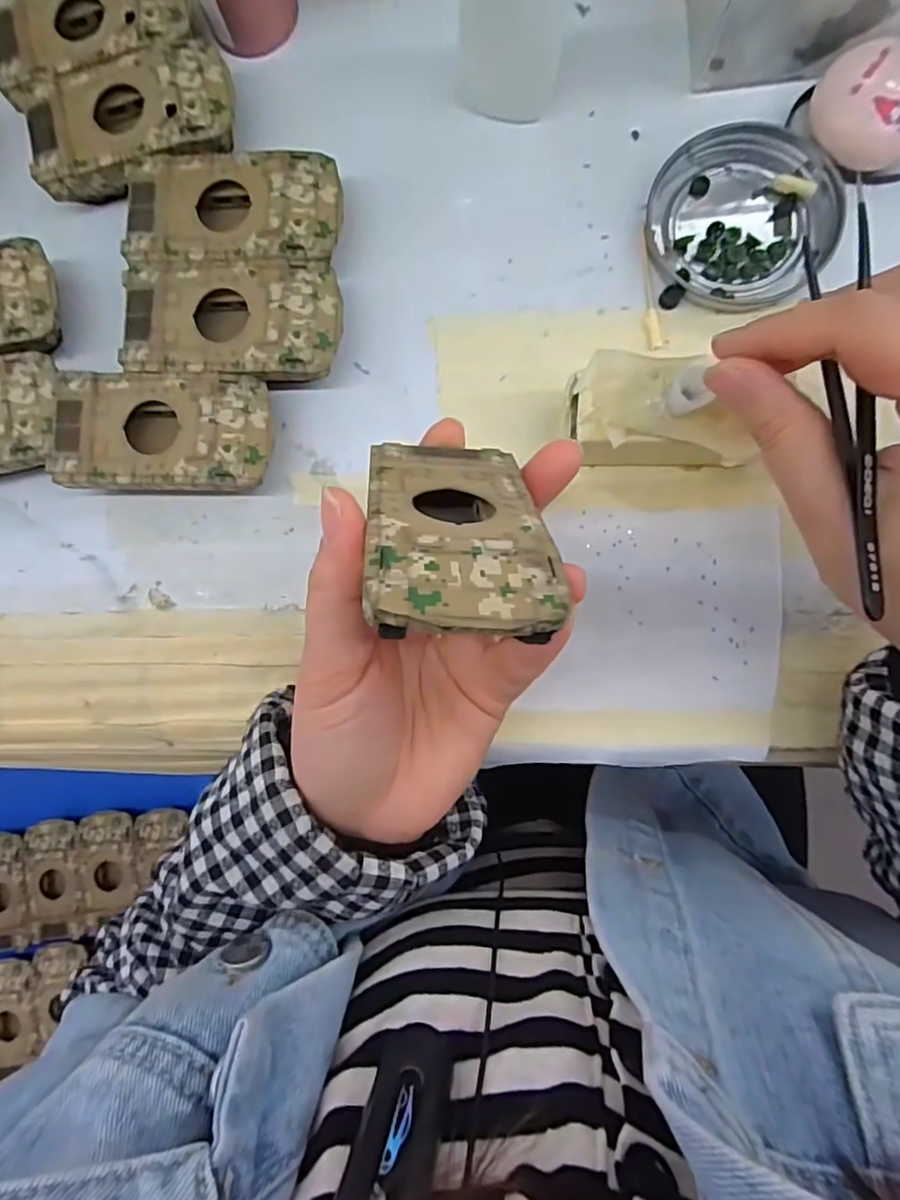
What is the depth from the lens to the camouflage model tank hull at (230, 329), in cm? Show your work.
Opposite edges: (125, 315), (342, 325)
Real size across the view ~ 9.9 cm
Size in pixels = sqrt((342 - 125)**2 + (325 - 315)**2) = 217 px
Focal length ~ 580 px
Distance from the camera = focal length * real size / size in pixels = 580 * 9.9 / 217 = 26.5 cm
